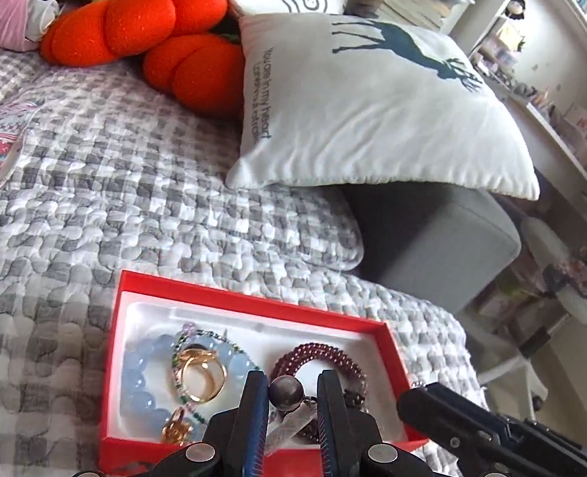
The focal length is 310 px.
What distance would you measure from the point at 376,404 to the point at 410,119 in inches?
12.73

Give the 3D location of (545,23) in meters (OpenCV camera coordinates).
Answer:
(0.958, -0.874, 1.000)

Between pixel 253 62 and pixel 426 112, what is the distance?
0.236 meters

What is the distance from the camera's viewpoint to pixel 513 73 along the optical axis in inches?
43.45

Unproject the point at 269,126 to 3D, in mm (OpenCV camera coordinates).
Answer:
(-28, -128, 409)

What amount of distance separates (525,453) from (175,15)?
2.303 ft

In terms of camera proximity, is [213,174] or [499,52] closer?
[213,174]

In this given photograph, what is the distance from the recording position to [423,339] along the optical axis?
14.34 inches

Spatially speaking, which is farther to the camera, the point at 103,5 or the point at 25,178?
the point at 103,5

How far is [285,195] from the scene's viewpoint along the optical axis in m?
0.481

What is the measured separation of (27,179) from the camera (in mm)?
293

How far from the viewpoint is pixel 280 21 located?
0.506m

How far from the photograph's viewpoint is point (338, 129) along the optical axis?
1.326ft

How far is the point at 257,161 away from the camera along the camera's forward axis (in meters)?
0.421

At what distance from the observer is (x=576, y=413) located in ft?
3.455

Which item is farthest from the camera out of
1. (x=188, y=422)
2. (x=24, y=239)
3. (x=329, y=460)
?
(x=24, y=239)

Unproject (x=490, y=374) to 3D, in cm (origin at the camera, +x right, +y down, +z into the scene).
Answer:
(58.5, 38.6, 92.3)

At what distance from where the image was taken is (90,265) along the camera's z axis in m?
0.236

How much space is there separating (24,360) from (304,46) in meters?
0.462

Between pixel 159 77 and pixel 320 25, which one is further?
pixel 159 77

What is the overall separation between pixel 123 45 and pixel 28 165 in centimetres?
31.5

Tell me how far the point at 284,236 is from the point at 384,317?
14.3 centimetres

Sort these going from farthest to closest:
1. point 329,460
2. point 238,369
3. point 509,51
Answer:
point 509,51 → point 238,369 → point 329,460
